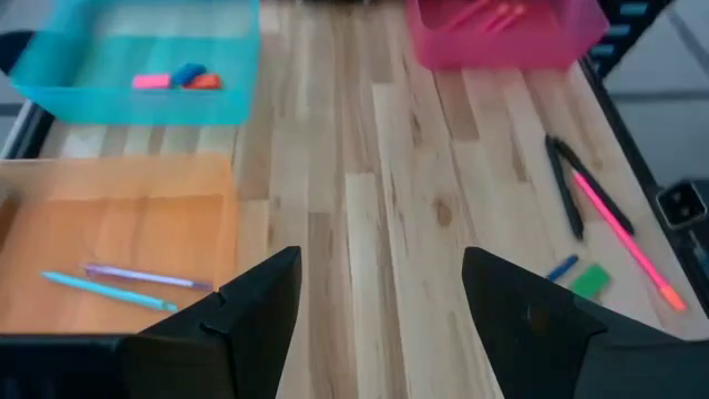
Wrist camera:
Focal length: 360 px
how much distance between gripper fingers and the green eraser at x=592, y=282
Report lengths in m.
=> 0.361
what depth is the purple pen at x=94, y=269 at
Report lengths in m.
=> 0.359
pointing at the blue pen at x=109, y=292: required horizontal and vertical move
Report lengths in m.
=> left by 0.253 / down by 0.144
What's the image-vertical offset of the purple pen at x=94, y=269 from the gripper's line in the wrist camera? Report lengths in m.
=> down by 0.131
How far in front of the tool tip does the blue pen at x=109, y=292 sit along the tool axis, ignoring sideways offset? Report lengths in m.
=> 0.198
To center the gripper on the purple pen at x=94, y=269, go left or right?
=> left
